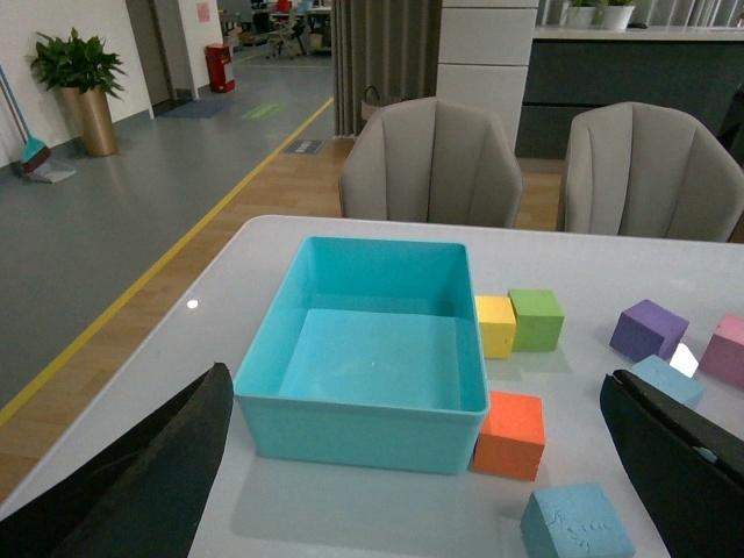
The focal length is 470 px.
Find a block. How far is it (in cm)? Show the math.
Position in the image: (509, 446)
Opposite edges: (504, 475), (519, 394)
Span in pixels = √((519 - 504)² + (475 - 394)²) = 82 px
Real span ≈ 8.1 cm
Depth = focal length × real span / span in pixels = 470 × 8.1 / 82 = 46.4 cm
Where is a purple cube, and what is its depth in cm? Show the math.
Position in the image: (646, 330)
Opposite edges: (632, 361), (661, 307)
Span in pixels = √((661 - 632)² + (361 - 307)²) = 61 px
Real span ≈ 8.1 cm
Depth = focal length × real span / span in pixels = 470 × 8.1 / 61 = 62.4 cm
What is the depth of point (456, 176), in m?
1.014
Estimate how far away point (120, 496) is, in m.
0.064
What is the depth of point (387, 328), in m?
0.662
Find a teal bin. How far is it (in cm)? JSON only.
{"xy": [363, 369], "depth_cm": 59.2}
